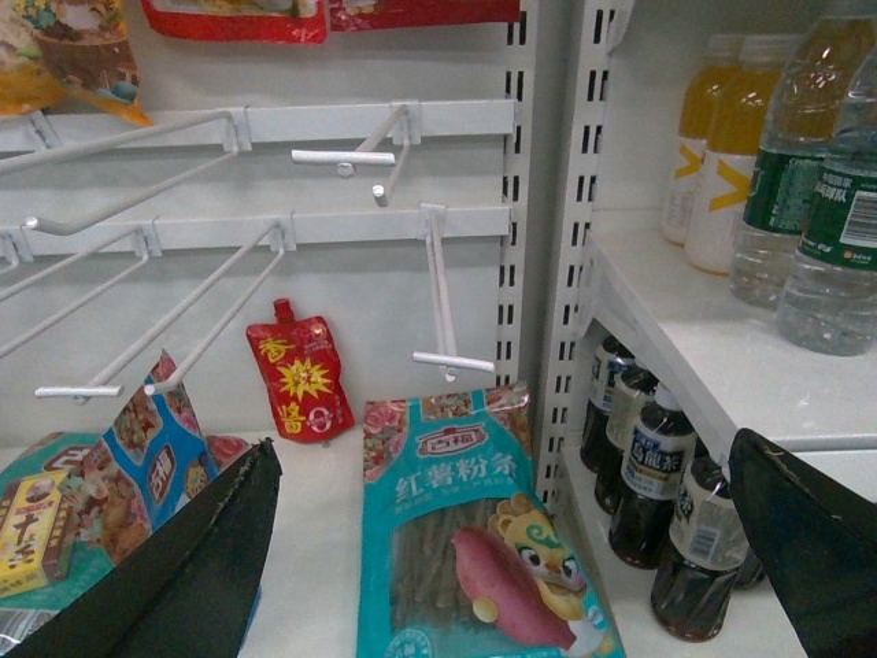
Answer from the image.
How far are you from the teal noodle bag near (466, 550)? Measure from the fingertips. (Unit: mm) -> 390
